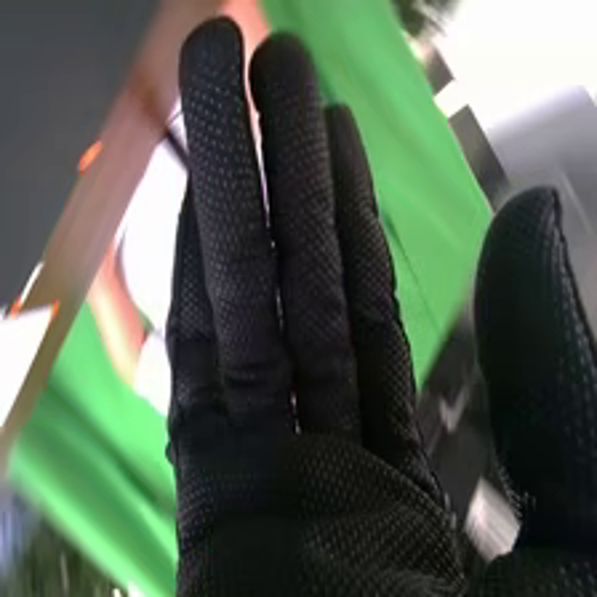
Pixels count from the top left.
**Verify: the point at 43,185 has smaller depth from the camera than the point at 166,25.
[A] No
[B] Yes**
[B]

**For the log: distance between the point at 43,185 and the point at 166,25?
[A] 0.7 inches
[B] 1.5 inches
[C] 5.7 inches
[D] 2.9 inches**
[C]

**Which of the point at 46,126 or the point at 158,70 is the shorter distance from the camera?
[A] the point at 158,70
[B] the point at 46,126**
[B]

